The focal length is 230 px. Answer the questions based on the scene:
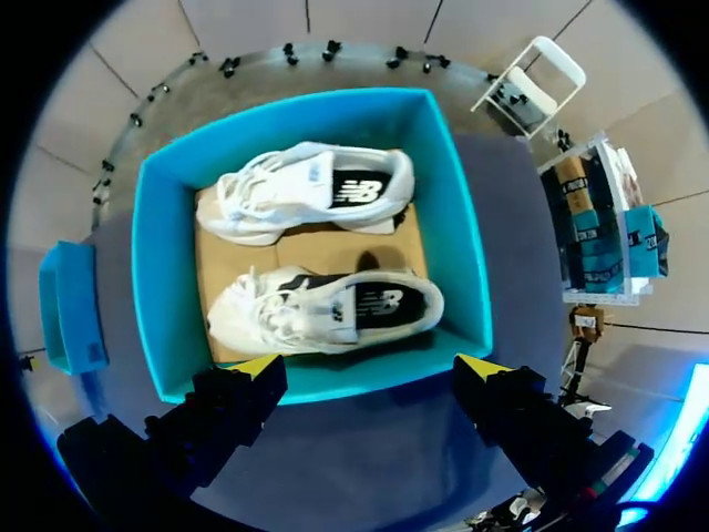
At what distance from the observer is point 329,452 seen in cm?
30.9

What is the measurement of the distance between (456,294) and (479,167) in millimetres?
260

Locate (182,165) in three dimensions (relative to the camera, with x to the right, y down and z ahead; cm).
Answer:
(-25.6, -14.6, 21.6)

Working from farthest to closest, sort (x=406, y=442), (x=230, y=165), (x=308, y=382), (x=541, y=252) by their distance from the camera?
(x=541, y=252) → (x=406, y=442) → (x=230, y=165) → (x=308, y=382)

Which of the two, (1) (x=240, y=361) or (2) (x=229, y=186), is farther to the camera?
(1) (x=240, y=361)

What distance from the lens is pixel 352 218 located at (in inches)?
9.51

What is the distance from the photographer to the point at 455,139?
0.359 metres

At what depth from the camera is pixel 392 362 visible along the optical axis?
8.89 inches

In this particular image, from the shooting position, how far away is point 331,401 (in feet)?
1.035

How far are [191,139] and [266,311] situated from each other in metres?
0.227

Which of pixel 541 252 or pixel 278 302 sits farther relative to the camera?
pixel 541 252

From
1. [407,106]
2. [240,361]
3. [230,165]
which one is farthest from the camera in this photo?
[240,361]

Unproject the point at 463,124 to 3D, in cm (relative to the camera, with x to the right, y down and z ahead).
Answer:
(61.4, -97.1, 121.9)

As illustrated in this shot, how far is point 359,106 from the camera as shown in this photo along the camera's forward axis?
220mm

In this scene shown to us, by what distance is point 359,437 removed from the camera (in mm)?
316

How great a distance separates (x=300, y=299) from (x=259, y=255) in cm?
12.9

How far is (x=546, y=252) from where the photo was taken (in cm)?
37.0

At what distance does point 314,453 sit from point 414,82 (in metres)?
1.900

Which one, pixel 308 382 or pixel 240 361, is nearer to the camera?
pixel 308 382

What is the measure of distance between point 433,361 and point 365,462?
0.928 feet

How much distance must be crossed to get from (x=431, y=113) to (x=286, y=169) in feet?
0.566

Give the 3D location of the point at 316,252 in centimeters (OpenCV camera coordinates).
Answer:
(-7.5, -2.9, 31.9)

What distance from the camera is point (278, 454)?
0.298m
